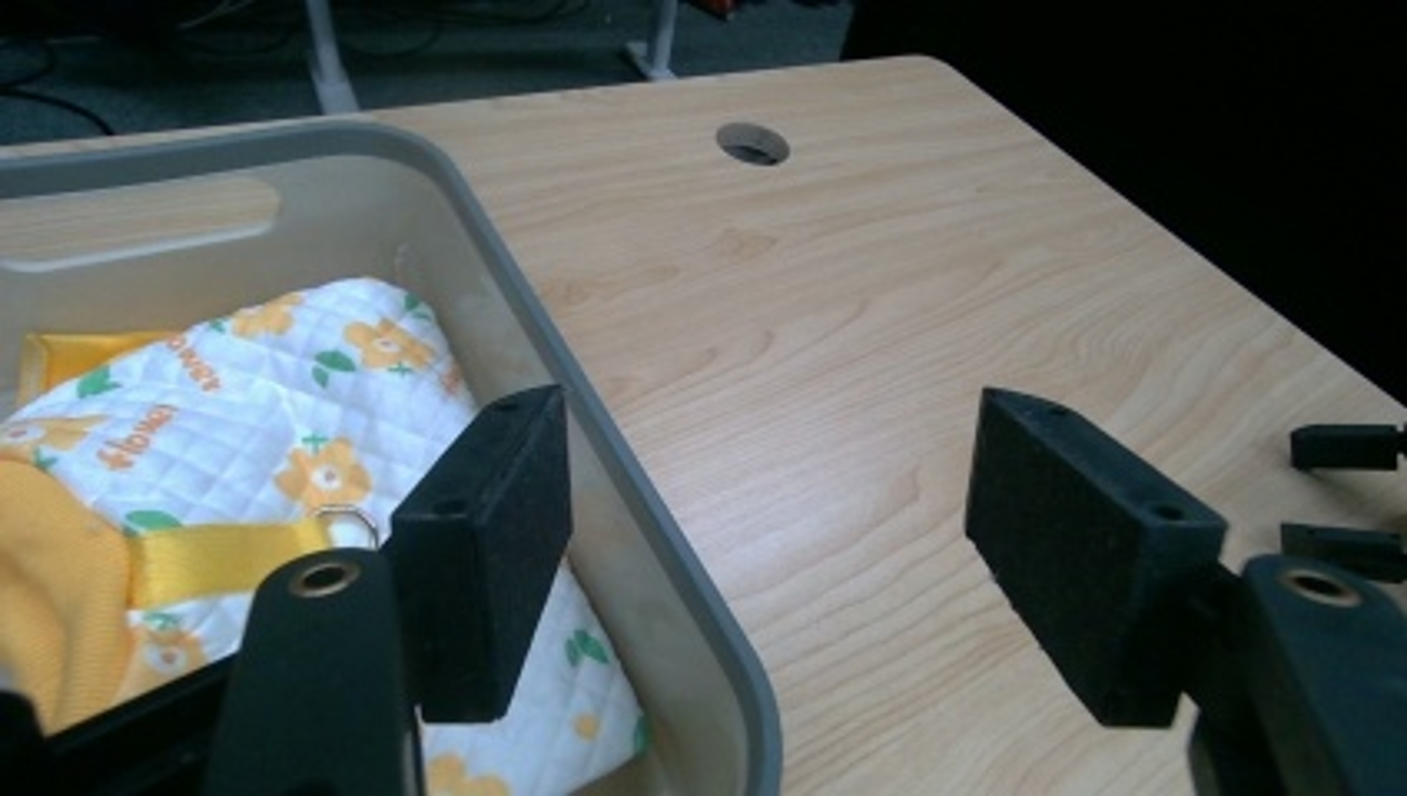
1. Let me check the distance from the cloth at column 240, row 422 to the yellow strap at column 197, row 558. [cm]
approximately 5.0 centimeters
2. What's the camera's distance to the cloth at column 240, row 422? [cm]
approximately 22.4 centimeters
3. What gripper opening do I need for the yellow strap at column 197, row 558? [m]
approximately 0.019 meters
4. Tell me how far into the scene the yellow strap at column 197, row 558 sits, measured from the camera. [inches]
approximately 7.5 inches
